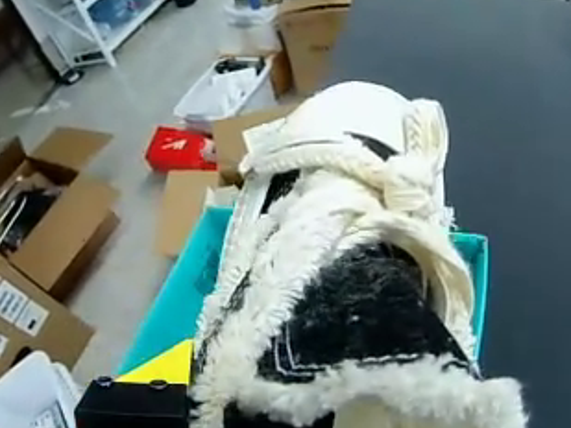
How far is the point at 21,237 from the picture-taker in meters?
1.25

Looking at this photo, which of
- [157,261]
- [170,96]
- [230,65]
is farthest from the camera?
[170,96]

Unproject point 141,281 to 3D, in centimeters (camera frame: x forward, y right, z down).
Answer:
(138.3, -53.5, 25.9)

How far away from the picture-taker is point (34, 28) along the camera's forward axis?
236.5 centimetres

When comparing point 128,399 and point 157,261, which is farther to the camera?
point 157,261

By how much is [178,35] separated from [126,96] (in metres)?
0.77

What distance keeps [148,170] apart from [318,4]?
108.2 centimetres

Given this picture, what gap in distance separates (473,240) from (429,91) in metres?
0.39

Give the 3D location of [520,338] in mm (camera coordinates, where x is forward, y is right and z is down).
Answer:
(320, 236, 120)

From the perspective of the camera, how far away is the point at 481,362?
0.32 meters

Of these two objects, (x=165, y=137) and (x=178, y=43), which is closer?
(x=165, y=137)

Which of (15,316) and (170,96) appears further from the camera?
(170,96)

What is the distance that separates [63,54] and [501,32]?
10.460 feet

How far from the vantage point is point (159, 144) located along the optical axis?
151.3 centimetres

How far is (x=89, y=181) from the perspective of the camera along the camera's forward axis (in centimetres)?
130.2

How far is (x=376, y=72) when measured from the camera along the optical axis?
61.6 cm

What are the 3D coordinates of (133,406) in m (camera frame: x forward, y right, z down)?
(0.071, -0.030, 0.042)

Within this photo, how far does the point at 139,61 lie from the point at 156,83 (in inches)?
18.56

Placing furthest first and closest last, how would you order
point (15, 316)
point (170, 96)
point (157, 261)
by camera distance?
1. point (170, 96)
2. point (157, 261)
3. point (15, 316)

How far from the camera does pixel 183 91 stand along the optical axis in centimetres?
214.5

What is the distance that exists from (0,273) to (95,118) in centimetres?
159.9

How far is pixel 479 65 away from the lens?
0.58 metres

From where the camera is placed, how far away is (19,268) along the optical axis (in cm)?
111.0
